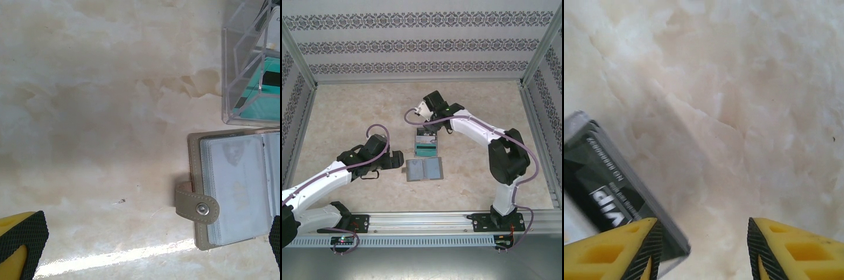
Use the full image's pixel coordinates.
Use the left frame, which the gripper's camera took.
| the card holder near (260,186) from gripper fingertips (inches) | 6.2 |
